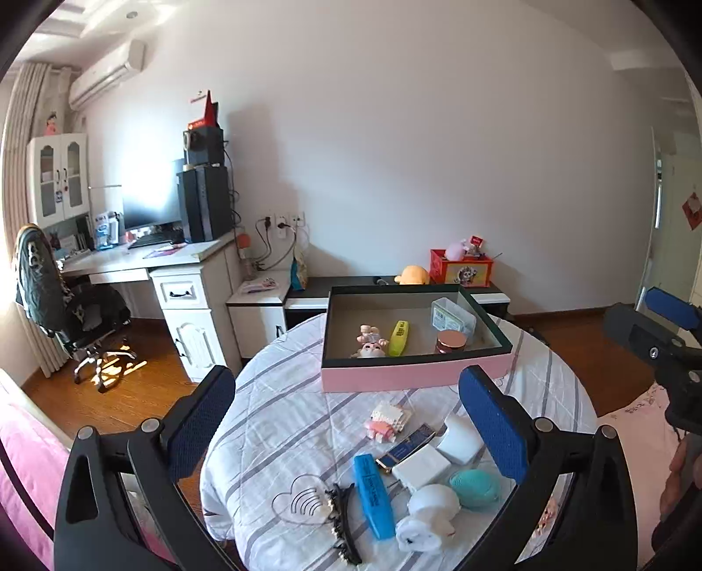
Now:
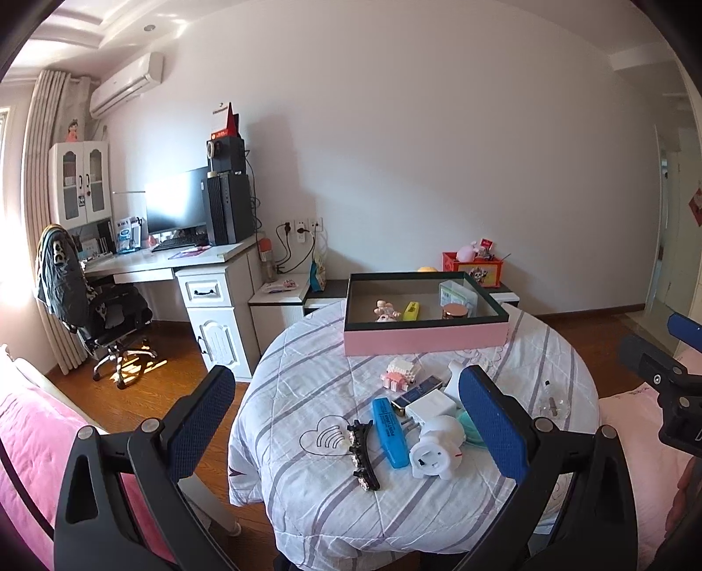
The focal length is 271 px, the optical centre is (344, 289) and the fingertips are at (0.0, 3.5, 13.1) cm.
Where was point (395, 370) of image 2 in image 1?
[381, 418]
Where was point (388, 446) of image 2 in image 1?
[372, 517]
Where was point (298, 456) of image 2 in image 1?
[271, 523]
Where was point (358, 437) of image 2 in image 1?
[338, 504]
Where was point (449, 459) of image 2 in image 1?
[440, 540]
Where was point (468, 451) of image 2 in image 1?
[462, 519]
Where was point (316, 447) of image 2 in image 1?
[291, 513]
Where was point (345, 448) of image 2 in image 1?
[323, 516]
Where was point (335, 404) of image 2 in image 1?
[311, 460]
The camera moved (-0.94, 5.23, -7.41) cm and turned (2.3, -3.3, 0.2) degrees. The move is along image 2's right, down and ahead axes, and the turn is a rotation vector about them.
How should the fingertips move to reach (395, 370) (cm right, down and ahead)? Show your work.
In image 1: (381, 418)
Lens distortion: too large to triangulate
Depth: about 35.6 cm
Right of the camera: about 7.0 cm
Down from the camera: about 11.1 cm
From the fingertips = (right, down, depth) - fingertips = (7.0, 11.1, 35.6) - (0.0, 3.5, 13.1) = (7.0, 7.6, 22.5) cm
Between the fingers? no
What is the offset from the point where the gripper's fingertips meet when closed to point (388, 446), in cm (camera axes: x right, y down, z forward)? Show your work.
In image 1: (372, 517)
Lens distortion: too large to triangulate
Depth: about 24.3 cm
Right of the camera: about 4.5 cm
Down from the camera: about 16.3 cm
From the fingertips = (right, down, depth) - fingertips = (4.5, 16.3, 24.3) - (0.0, 3.5, 13.1) = (4.5, 12.8, 11.2) cm
Between the fingers? no
